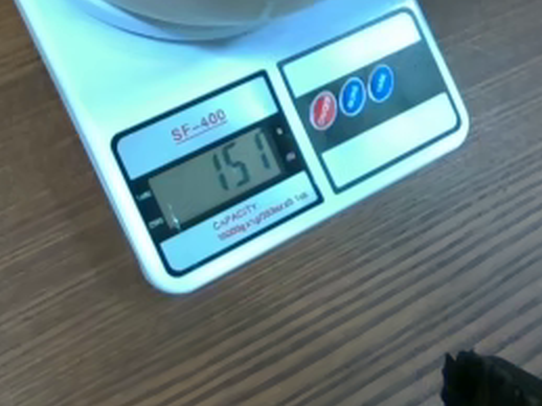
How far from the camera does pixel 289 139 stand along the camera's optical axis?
26.3 cm

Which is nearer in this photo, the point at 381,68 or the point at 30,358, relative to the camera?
the point at 30,358

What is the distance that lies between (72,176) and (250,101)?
0.073 m

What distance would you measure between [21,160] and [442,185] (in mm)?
176

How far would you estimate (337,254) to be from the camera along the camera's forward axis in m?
0.283

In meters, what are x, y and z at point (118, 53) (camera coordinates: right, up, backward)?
(-0.055, 0.054, -0.237)

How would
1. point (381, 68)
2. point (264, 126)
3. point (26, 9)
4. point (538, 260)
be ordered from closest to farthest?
point (26, 9) → point (264, 126) → point (381, 68) → point (538, 260)

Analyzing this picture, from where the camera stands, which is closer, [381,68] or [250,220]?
[250,220]

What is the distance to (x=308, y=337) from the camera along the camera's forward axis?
27.3cm

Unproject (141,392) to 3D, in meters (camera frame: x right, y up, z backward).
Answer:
(-0.047, -0.068, -0.246)

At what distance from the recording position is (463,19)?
0.325 m

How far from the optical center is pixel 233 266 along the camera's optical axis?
0.252 meters

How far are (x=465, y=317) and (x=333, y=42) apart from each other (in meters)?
0.125

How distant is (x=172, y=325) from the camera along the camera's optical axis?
0.254 m

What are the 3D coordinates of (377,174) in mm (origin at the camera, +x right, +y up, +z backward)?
(40, 12, -278)

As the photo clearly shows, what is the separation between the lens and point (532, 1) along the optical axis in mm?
342

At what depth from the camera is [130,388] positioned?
245mm

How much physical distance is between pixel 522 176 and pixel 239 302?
0.468 feet

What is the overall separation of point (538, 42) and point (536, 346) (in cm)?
13.8

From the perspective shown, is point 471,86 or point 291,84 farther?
point 471,86

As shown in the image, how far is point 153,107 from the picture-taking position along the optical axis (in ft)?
0.789

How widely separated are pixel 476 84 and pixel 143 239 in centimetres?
17.3

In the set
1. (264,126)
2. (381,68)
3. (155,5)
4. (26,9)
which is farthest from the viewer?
(381,68)
